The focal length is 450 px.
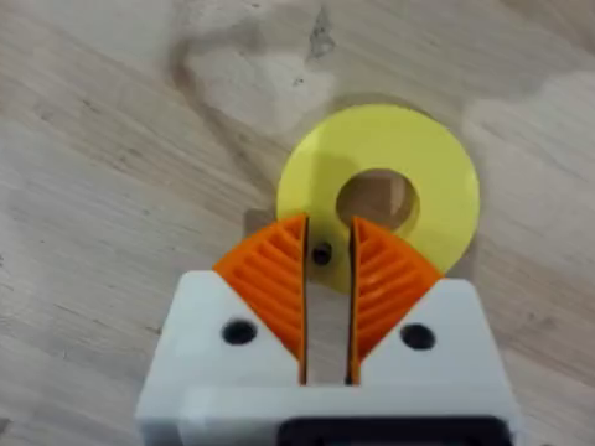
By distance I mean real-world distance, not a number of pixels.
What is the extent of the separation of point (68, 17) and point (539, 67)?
209 mm

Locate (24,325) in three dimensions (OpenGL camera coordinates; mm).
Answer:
(-144, -54, -246)

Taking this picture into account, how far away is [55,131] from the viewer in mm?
215

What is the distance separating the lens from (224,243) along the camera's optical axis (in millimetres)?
228

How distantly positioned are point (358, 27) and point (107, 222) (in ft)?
0.495

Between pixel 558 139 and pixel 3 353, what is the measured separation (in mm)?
305

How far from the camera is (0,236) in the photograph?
0.232 m

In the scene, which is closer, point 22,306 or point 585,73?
point 585,73

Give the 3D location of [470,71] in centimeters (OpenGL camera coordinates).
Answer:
(7.8, 6.9, -20.0)

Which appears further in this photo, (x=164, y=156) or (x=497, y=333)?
(x=497, y=333)

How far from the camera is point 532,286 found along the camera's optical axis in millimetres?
229

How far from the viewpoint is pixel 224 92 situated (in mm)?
207

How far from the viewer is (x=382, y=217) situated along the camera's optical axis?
0.219m

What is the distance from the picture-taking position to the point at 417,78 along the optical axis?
202 mm

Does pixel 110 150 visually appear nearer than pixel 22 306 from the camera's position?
Yes

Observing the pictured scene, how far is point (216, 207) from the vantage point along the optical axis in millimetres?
223

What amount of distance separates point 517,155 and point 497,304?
0.078 m

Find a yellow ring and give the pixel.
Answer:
(435, 186)
